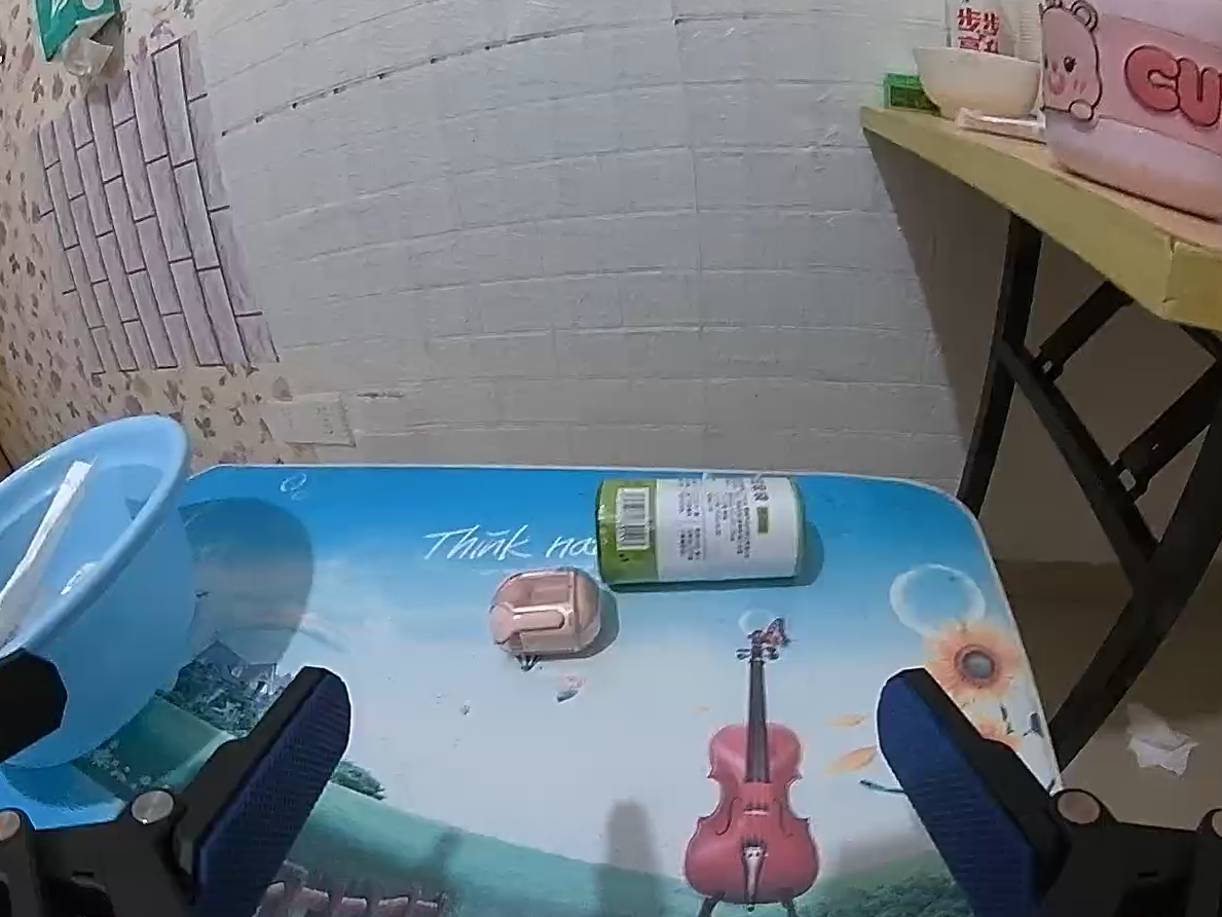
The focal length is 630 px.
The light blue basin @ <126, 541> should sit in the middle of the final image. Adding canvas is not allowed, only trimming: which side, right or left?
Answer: right
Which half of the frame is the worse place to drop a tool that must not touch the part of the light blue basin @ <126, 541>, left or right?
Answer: left
